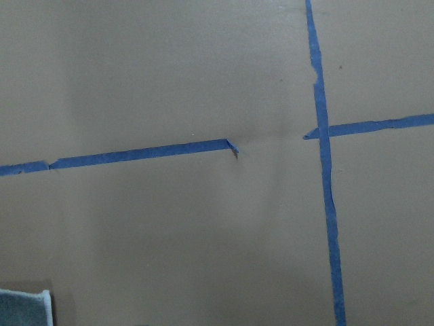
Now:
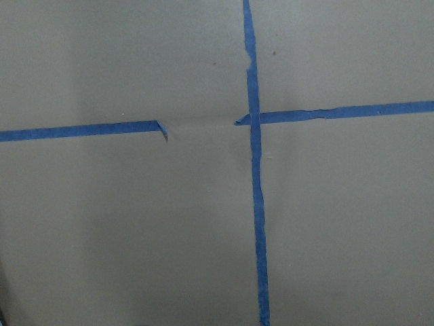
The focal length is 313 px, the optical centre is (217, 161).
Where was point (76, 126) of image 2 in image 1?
[148, 148]
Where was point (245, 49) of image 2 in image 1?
[311, 64]
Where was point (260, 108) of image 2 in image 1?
[329, 121]
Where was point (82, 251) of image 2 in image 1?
[158, 269]
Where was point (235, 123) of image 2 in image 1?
[304, 137]
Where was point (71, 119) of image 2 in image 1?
[143, 141]
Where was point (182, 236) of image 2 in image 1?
[256, 251]
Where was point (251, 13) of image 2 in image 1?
[316, 28]
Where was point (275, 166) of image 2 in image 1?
[346, 178]
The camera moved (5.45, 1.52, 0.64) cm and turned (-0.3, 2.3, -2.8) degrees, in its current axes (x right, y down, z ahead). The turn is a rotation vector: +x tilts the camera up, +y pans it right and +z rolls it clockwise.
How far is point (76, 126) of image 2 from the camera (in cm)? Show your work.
In image 1: (148, 148)
Lens distortion: small
With the camera's turn undone = (148, 148) rotated by (0.3, -2.3, 2.8) degrees = (135, 143)
Shift in x = 135 - 76 = 59 px
Pixels from centre = 135 - 217 = -82 px
Depth = (focal length × move right - pixels from centre × move ahead) / shift = (313 × 5.45 - (-82) × 0.64) / 59 = (1705.85 - (-52.48)) / 59 = 1758.33 / 59 = 29.8 cm
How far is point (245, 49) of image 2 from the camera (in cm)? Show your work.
In image 1: (311, 64)
Lens distortion: small
With the camera's turn undone = (311, 64) rotated by (0.3, -2.3, 2.8) degrees = (302, 68)
Shift in x = 302 - 245 = 57 px
Pixels from centre = 302 - 217 = 85 px
Depth = (focal length × move right - pixels from centre × move ahead) / shift = (313 × 5.45 - 85 × 0.64) / 57 = (1705.85 - 54.4) / 57 = 1651.45 / 57 = 29.0 cm
